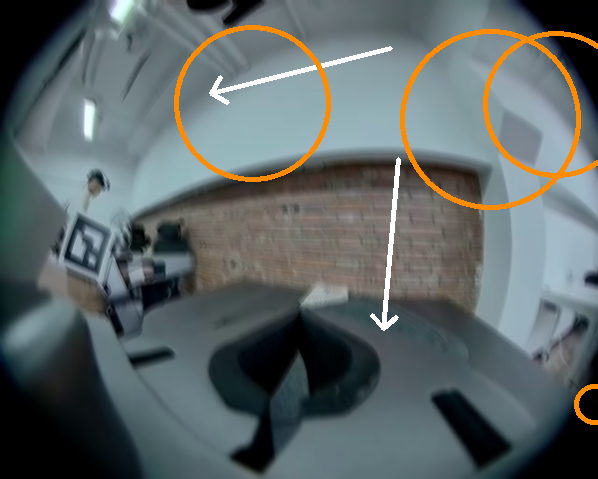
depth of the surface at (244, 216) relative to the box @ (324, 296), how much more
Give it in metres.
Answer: 0.334 m.
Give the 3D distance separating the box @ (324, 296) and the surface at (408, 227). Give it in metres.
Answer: 0.511 m.
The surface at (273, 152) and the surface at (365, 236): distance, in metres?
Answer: 0.650 m.
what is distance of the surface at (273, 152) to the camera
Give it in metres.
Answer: 0.680 m.
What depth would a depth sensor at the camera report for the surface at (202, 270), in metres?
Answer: 1.055 m.
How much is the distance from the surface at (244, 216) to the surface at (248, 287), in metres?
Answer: 0.461 m.
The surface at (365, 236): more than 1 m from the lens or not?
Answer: No.
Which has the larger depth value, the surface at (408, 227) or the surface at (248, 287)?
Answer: The surface at (248, 287).
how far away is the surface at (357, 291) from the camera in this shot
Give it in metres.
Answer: 0.651 m.
